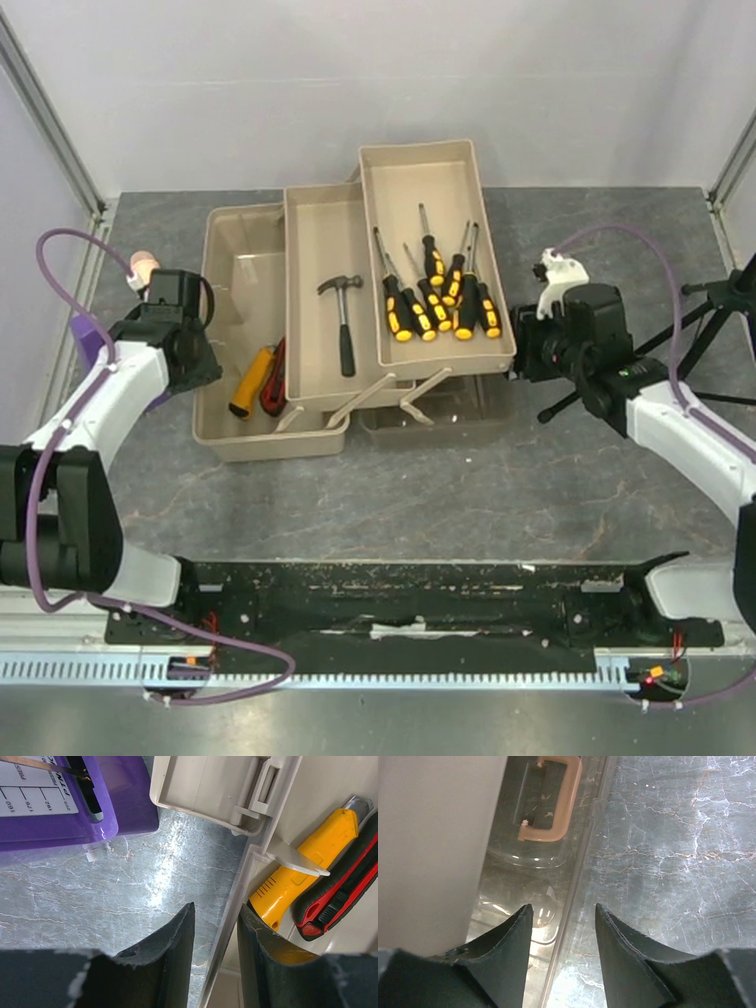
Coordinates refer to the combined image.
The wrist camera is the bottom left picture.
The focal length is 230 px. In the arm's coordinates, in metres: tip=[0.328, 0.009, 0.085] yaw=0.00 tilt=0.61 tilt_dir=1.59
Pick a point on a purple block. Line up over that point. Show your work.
Purple block: pixel (57, 799)
Spot straight below the gripper: (217, 878)
Error right in the image: about -0.081 m
Error up in the image: about 0.066 m
Image right, in the arm's axes = (cos(yaw), sin(yaw)) = (cos(0.00), sin(0.00)) = (1.000, 0.000)
Image up, in the arm's axes = (-sin(yaw), cos(yaw)) = (0.000, 1.000)
Move = error right * image right + error up * image up = -0.081 * (1.000, 0.000) + 0.066 * (0.000, 1.000) = (-0.081, 0.066) m
Goal = tip + move = (0.328, 0.009) + (-0.081, 0.066) = (0.247, 0.075) m
Length of the move = sqrt((-0.081)^2 + 0.066^2) = 0.104 m
Lined up before the move (within 0.02 m)? 0.104 >= 0.02, so no
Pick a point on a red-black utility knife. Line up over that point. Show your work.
Red-black utility knife: pixel (363, 858)
Spot straight below the gripper: (217, 878)
Error right in the image: about 0.119 m
Error up in the image: about 0.024 m
Image right, in the arm's axes = (cos(yaw), sin(yaw)) = (cos(0.00), sin(0.00)) = (1.000, 0.000)
Image up, in the arm's axes = (-sin(yaw), cos(yaw)) = (0.000, 1.000)
Move = error right * image right + error up * image up = 0.119 * (1.000, 0.000) + 0.024 * (0.000, 1.000) = (0.119, 0.024) m
Goal = tip + move = (0.328, 0.009) + (0.119, 0.024) = (0.447, 0.033) m
Length of the move = sqrt(0.119^2 + 0.024^2) = 0.121 m
Lined up before the move (within 0.02 m)? 0.121 >= 0.02, so no
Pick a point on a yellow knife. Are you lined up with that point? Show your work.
Yellow knife: pixel (331, 839)
Spot straight below the gripper: (217, 878)
Error right in the image: about 0.090 m
Error up in the image: about 0.039 m
Image right, in the arm's axes = (cos(yaw), sin(yaw)) = (cos(0.00), sin(0.00)) = (1.000, 0.000)
Image up, in the arm's axes = (-sin(yaw), cos(yaw)) = (0.000, 1.000)
Move = error right * image right + error up * image up = 0.090 * (1.000, 0.000) + 0.039 * (0.000, 1.000) = (0.090, 0.039) m
Goal = tip + move = (0.328, 0.009) + (0.090, 0.039) = (0.418, 0.048) m
Length of the move = sqrt(0.090^2 + 0.039^2) = 0.098 m
Lined up (within 0.02 m)? 0.098 >= 0.02, so no
